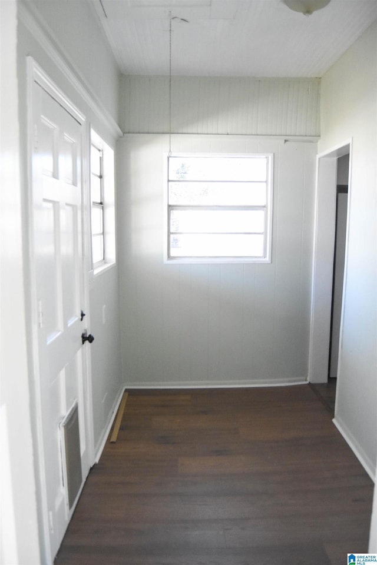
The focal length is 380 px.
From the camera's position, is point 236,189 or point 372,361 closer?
point 372,361

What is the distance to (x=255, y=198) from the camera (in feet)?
12.0

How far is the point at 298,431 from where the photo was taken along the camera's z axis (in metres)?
2.94

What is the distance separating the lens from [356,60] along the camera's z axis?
2760 millimetres

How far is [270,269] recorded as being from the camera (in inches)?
143

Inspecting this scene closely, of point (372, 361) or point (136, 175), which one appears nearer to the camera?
point (372, 361)

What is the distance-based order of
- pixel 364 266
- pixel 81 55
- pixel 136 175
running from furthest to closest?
pixel 136 175 → pixel 364 266 → pixel 81 55

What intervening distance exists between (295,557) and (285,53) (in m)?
3.33

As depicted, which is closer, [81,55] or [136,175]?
[81,55]

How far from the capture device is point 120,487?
230cm

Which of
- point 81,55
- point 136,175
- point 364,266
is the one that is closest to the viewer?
point 81,55

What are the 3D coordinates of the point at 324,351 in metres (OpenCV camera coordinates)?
(1.34, 0.68, 3.75)

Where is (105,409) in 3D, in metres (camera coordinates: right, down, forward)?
(-0.64, 0.97, 2.90)

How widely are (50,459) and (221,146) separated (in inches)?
113

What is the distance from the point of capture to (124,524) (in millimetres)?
2004

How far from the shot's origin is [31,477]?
1067 millimetres

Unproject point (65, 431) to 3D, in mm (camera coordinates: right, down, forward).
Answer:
(-613, 743, 1902)

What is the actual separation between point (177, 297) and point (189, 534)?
2.03 meters

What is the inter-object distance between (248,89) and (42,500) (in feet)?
11.3

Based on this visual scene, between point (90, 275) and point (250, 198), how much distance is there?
72.8 inches

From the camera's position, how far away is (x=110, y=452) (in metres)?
2.65

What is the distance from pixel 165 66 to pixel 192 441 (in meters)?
3.03

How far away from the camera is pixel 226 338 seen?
3695mm
